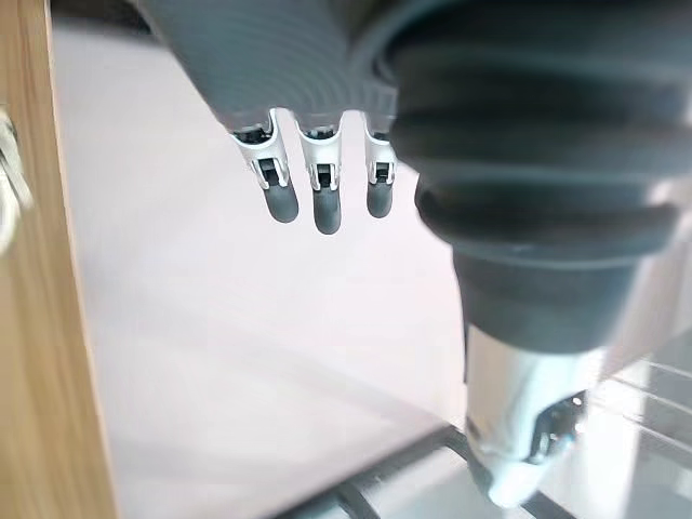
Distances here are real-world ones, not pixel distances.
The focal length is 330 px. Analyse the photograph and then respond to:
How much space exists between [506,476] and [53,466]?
12.73 inches

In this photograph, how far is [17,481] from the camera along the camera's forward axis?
0.741 ft

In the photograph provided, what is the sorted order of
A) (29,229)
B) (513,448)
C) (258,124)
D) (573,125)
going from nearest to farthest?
(573,125), (513,448), (258,124), (29,229)

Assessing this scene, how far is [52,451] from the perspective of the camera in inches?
9.31

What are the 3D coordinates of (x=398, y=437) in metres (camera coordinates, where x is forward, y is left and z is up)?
(0.540, -0.073, -0.282)

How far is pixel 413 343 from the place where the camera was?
523mm

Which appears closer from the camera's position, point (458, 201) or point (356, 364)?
point (458, 201)

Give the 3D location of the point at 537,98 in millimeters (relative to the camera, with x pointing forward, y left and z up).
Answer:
(42, -24, 22)

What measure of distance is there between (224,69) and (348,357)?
429 mm

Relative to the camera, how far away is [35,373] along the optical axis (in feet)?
0.737

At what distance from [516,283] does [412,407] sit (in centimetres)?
54.7

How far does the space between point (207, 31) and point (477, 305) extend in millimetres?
71

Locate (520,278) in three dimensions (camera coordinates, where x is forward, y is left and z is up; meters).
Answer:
(0.055, -0.028, -0.002)

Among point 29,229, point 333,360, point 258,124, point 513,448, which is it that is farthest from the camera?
point 333,360

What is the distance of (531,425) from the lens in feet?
0.209

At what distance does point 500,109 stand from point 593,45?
0.037 feet

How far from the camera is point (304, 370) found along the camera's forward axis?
425mm

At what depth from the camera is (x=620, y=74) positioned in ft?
0.127

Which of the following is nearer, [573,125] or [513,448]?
[573,125]

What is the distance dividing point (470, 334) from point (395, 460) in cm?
54.1

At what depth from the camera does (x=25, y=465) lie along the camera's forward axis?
8.95 inches

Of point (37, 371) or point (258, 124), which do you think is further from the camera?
point (37, 371)

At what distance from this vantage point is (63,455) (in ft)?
0.791
